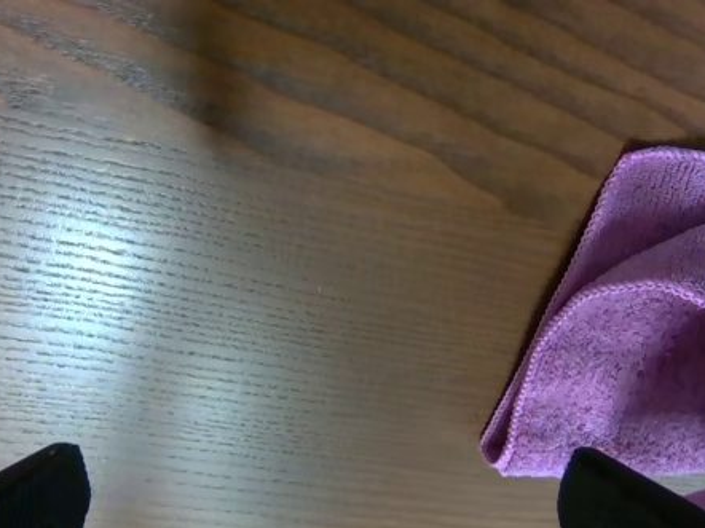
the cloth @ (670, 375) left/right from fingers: 0.151 m right
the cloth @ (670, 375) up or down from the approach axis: down
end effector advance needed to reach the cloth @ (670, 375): 0.110 m
